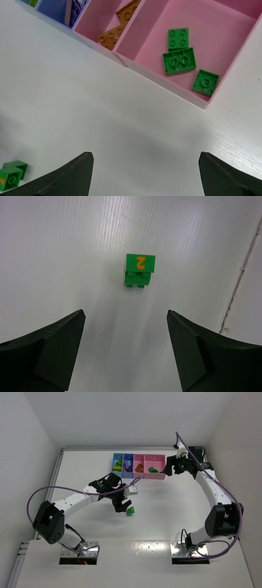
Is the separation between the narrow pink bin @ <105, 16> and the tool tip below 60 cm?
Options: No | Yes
Yes
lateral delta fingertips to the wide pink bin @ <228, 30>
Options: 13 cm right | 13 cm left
13 cm right
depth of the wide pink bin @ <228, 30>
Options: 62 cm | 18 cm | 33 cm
33 cm
